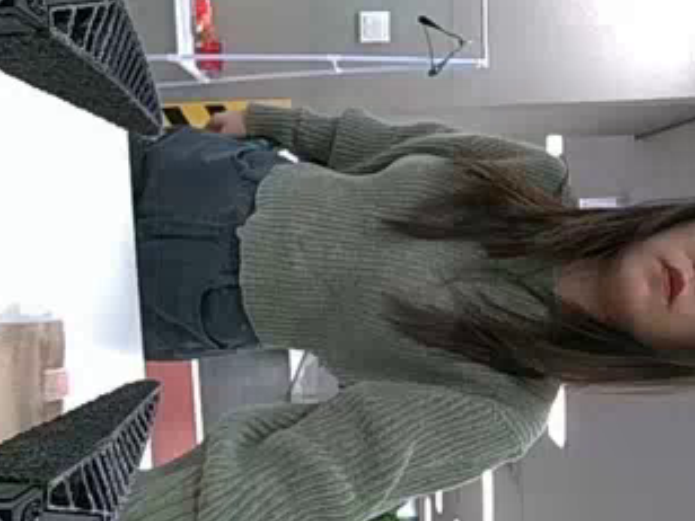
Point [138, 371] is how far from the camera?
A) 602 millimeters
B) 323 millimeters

A

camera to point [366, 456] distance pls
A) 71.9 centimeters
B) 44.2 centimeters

B

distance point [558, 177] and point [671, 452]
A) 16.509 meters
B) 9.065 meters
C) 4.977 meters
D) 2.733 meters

D

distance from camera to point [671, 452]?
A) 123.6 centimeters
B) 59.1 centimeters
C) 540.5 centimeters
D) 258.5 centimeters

D

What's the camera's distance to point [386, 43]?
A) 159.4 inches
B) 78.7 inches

B

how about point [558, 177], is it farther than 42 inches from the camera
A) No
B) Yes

A

